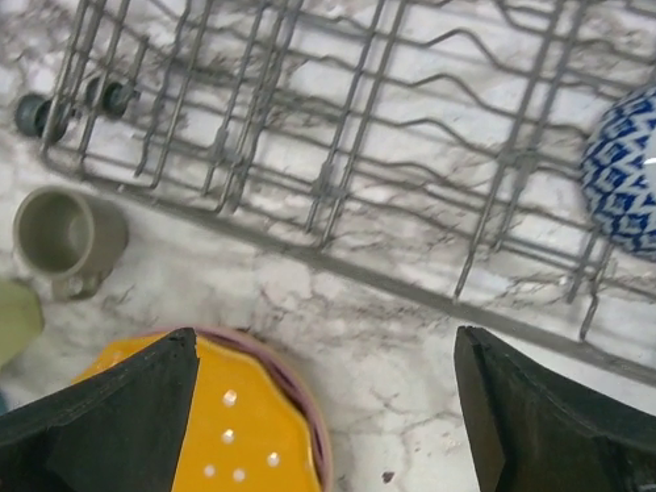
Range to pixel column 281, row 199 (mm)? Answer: about 389 mm
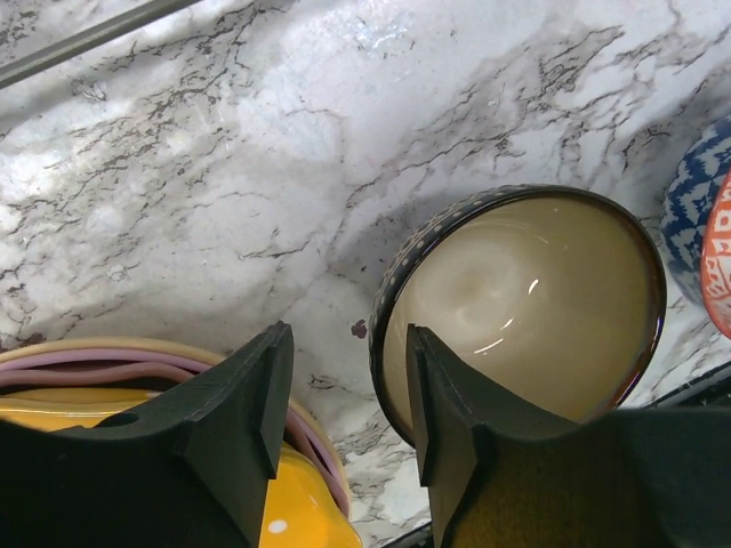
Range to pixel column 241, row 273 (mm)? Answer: about 192 mm
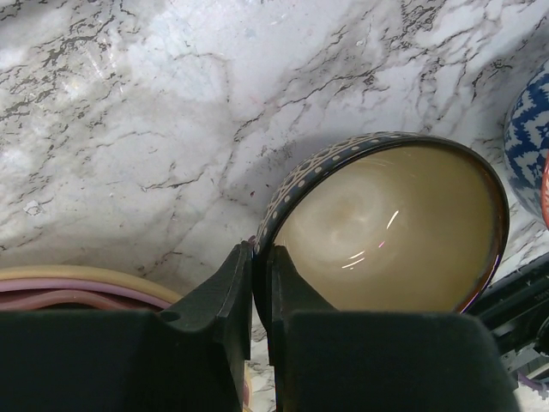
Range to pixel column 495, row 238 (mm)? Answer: about 150 mm
